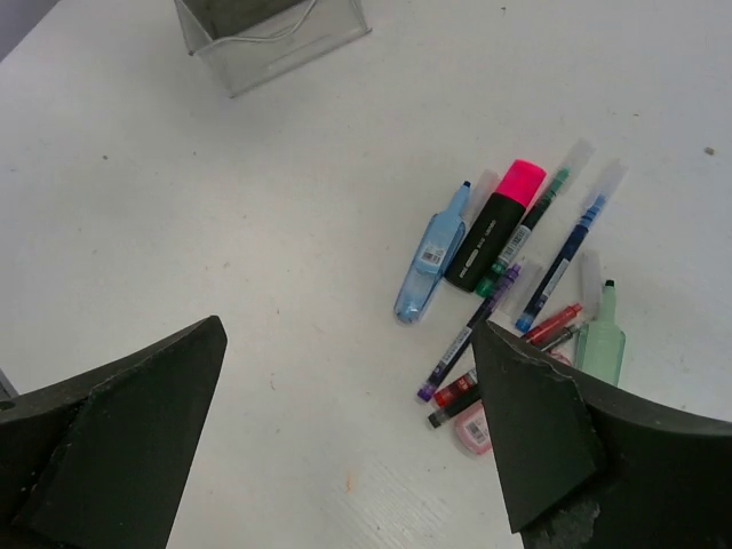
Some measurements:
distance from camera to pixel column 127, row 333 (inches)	15
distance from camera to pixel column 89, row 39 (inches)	21
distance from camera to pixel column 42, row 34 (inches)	21
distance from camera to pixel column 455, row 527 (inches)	11
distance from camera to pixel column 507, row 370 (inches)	5
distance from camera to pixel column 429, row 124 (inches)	15
